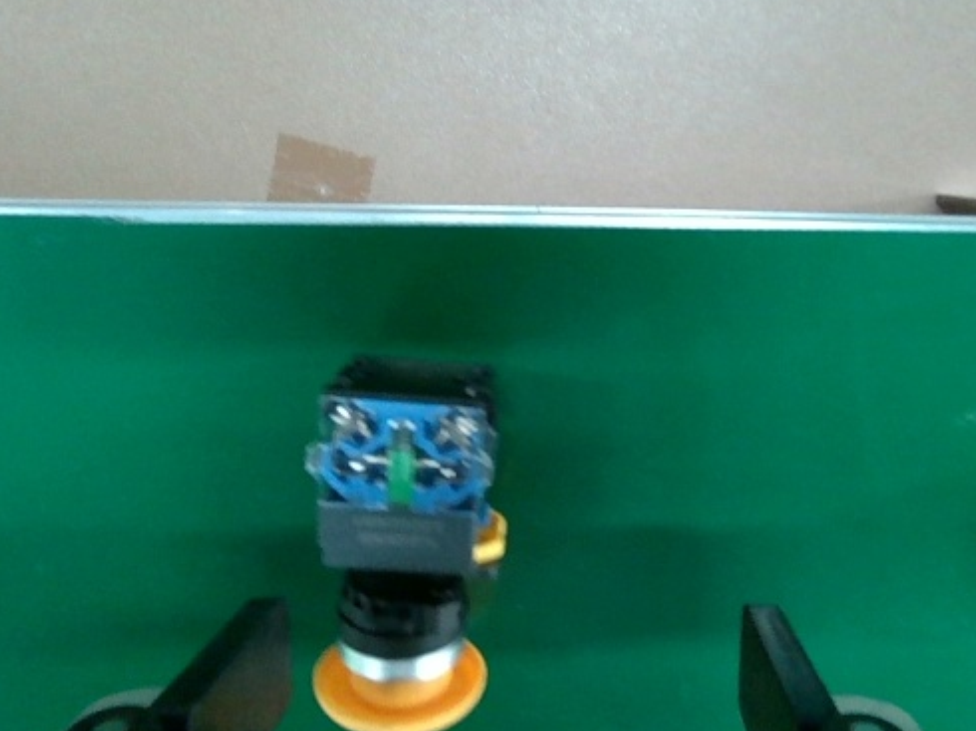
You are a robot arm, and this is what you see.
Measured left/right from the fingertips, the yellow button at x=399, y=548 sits 2.2 centimetres to the left.
